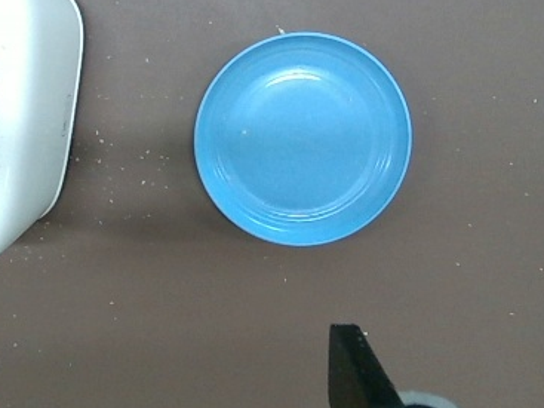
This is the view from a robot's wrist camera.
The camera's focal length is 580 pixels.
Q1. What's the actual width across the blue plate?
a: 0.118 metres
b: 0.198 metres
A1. b

